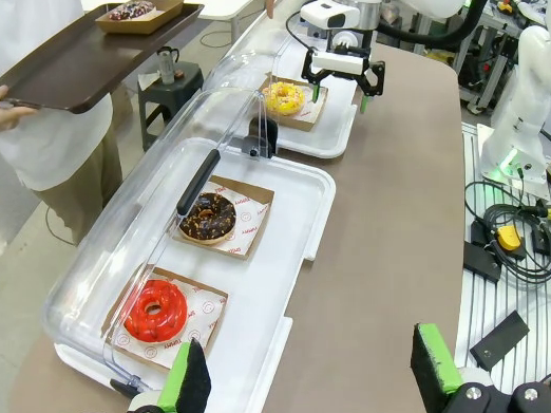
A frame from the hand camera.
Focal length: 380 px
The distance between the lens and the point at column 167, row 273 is 53.3 cm.
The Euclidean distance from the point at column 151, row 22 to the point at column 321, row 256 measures 48.0 cm.
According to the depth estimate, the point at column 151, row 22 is 56.4 cm from the camera.
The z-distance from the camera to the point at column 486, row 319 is 70.5 cm.
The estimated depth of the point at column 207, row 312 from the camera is 50.7 cm.
